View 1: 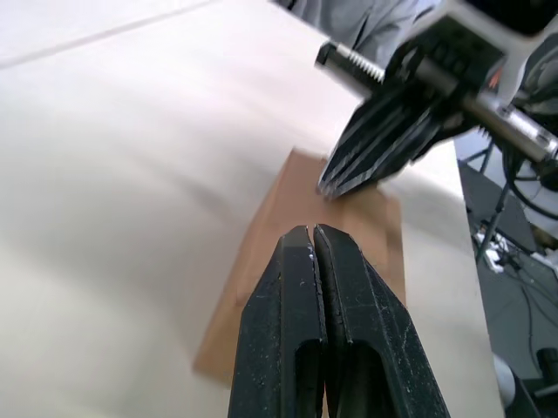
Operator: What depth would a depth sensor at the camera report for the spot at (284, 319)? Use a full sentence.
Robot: The camera is separated from the spot at (284, 319) by 5.9 cm.
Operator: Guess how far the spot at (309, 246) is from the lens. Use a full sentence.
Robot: The depth of the spot at (309, 246) is 7.7 cm.
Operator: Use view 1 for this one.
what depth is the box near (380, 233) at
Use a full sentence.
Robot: Along the camera's viewing axis, the box near (380, 233) is 14.9 cm out.
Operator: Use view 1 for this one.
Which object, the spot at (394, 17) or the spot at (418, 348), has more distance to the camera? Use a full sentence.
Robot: Between the spot at (394, 17) and the spot at (418, 348), the one lying at greater depth is the spot at (394, 17).
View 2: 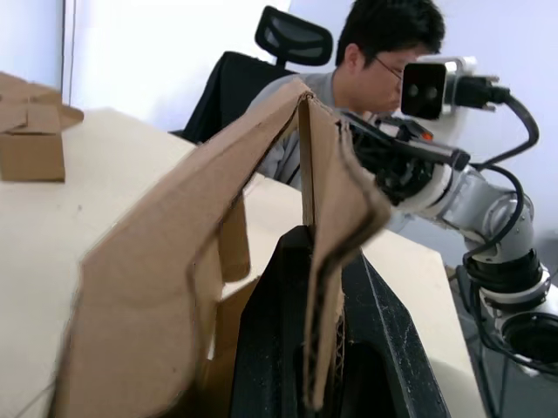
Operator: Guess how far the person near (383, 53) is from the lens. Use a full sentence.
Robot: Seen from the camera, the person near (383, 53) lies at a depth of 75.9 cm.
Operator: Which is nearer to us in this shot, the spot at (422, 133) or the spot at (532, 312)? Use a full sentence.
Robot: When the spot at (422, 133) and the spot at (532, 312) are compared by distance to the camera, the closer is the spot at (422, 133).
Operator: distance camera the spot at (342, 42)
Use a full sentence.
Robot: Along the camera's viewing axis, the spot at (342, 42) is 81.4 cm out.
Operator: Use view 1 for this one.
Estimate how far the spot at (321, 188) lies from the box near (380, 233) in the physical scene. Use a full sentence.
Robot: The distance of the box near (380, 233) from the spot at (321, 188) is about 4.2 cm.
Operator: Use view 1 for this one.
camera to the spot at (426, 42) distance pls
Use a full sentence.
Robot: The camera sees the spot at (426, 42) at a depth of 14.1 cm.
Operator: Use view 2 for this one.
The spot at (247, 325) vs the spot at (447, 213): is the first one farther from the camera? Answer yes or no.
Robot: no
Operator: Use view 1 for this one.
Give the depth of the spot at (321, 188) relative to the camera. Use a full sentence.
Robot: The distance between the lens and the spot at (321, 188) is 12.4 cm.
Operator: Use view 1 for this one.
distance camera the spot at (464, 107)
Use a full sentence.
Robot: The estimated depth of the spot at (464, 107) from the camera is 14.4 cm.
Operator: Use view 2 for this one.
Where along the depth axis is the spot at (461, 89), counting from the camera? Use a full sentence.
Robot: The spot at (461, 89) appears at a camera distance of 23.8 cm.
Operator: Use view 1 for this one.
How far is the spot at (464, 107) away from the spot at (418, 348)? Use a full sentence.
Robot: The Euclidean distance from the spot at (464, 107) to the spot at (418, 348) measures 12.2 cm.
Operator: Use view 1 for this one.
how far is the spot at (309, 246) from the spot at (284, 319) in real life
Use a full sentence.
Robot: Between the spot at (284, 319) and the spot at (309, 246), the distance is 2.2 cm.
